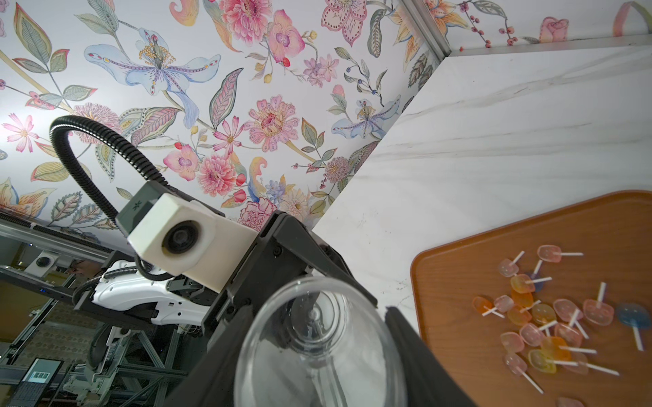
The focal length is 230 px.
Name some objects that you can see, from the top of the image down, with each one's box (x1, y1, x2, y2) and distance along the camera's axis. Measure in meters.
lollipop: [537, 245, 583, 263]; 0.295 m
lollipop: [498, 251, 525, 277]; 0.323 m
lollipop: [510, 274, 553, 293]; 0.296 m
lollipop: [511, 289, 533, 308]; 0.294 m
lollipop: [482, 295, 514, 316]; 0.308 m
lollipop: [472, 296, 505, 318]; 0.326 m
lollipop: [553, 299, 588, 339]; 0.264 m
lollipop: [531, 304, 556, 336]; 0.277 m
lollipop: [507, 306, 532, 326]; 0.290 m
lollipop: [519, 323, 545, 347]; 0.276 m
lollipop: [554, 324, 583, 347]; 0.252 m
lollipop: [500, 332, 525, 353]; 0.285 m
lollipop: [528, 349, 578, 374]; 0.265 m
lollipop: [564, 352, 619, 376]; 0.239 m
lollipop: [503, 353, 544, 394]; 0.275 m

